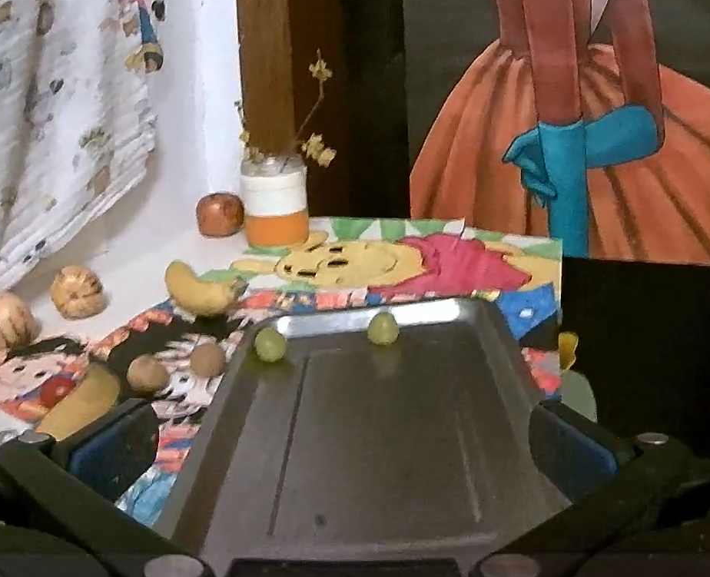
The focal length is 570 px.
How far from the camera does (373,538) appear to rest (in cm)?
25.6

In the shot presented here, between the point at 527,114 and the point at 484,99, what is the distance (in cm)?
7.2

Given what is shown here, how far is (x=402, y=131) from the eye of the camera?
925mm

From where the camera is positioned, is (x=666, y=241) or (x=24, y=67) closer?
(x=24, y=67)

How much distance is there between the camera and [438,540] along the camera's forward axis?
0.251 m

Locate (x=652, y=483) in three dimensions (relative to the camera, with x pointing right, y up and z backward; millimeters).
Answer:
(41, -27, -69)

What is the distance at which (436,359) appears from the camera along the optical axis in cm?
41.1

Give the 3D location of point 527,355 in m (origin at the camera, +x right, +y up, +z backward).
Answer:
(0.127, -0.050, -0.412)

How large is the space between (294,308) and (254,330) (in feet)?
0.201

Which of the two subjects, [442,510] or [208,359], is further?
[208,359]

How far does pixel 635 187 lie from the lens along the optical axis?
825mm

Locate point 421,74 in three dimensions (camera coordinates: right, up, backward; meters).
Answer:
(0.108, 0.343, -0.878)

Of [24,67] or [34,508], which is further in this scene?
[24,67]

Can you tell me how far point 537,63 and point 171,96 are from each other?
0.545 meters

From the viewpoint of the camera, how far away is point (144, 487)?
0.956ft

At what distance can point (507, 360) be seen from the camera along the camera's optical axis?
0.374 meters

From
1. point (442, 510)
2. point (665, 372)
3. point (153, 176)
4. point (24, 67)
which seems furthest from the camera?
point (665, 372)

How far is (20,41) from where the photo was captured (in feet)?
1.439

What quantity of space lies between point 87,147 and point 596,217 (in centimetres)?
74.1

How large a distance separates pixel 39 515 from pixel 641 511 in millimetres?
78

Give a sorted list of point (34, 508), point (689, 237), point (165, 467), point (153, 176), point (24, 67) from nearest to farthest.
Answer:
point (34, 508) < point (165, 467) < point (24, 67) < point (153, 176) < point (689, 237)

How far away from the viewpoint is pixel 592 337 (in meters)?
0.937

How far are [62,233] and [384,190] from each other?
0.569m
